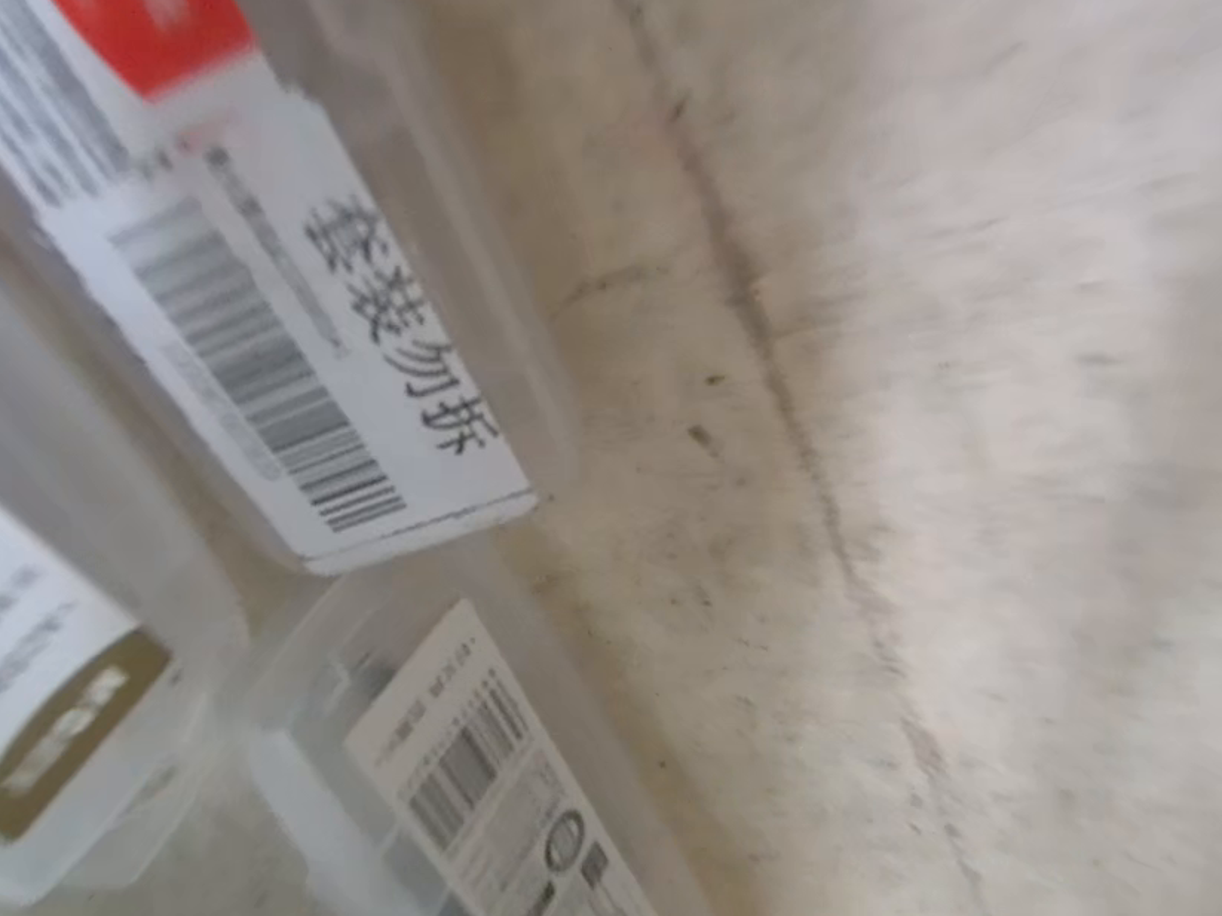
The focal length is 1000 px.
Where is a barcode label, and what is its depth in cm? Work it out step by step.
Pixel: (201, 285)
Opposite edges: (150, 217), (375, 520)
Size in pixels = sqrt((375 - 150)^2 + (520 - 217)^2) = 377 px
Actual size: about 3.5 cm
Distance from the camera = focal length * actual size / size in pixels = 1000 * 3.5 / 377 = 9.3 cm
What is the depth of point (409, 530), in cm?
10.7
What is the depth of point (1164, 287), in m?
0.08
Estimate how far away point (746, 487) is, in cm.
12.0
